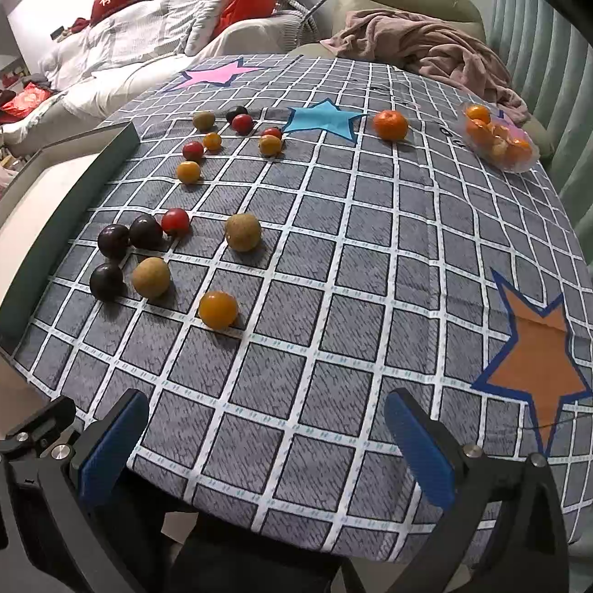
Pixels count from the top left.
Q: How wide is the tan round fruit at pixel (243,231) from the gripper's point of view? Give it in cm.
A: 2.4 cm
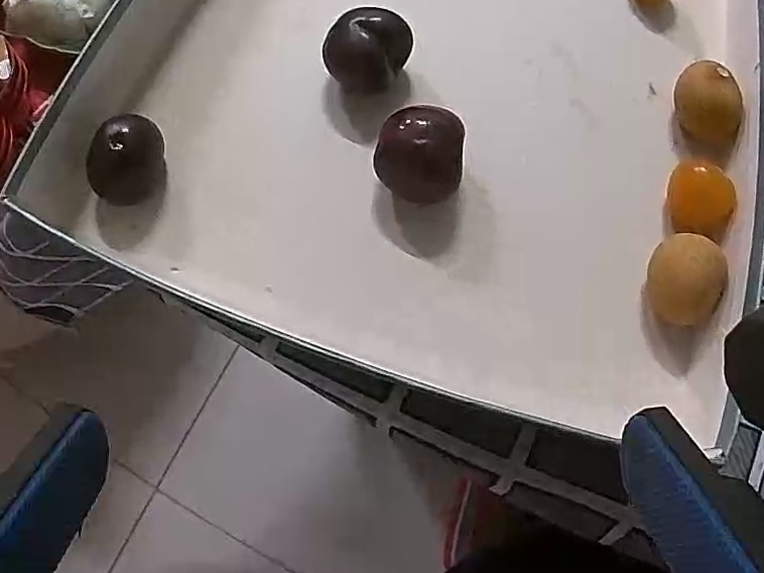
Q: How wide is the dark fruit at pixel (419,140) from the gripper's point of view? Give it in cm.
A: 2.5 cm
